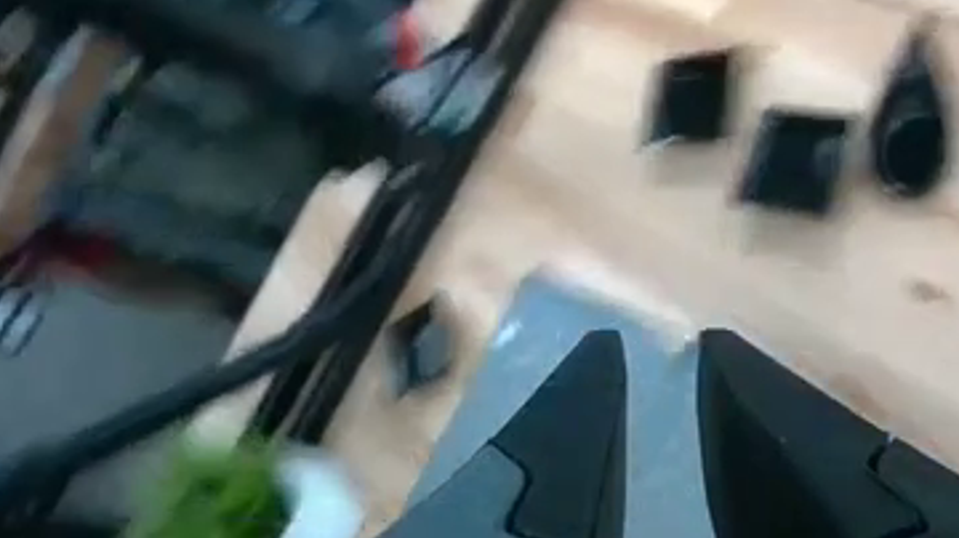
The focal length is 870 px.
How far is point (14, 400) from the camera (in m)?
2.217
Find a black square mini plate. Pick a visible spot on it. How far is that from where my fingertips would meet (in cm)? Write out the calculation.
Where the fingertips would meet: at (677, 376), depth ≈ 10.9 cm
Black square mini plate: at (792, 177), depth ≈ 49.4 cm
Forward = object depth − fingertip depth = 49.4 − 10.9 = 38.5 cm
Right of the fingertips ≈ 10.3 cm
Down from the fingertips ≈ -4.8 cm
Distance = √(forward² + right² + down²) = √(38.5² + 10.3² + (-4.8)²) = 40.1 cm
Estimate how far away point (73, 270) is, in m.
1.698
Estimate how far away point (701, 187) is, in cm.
54.7
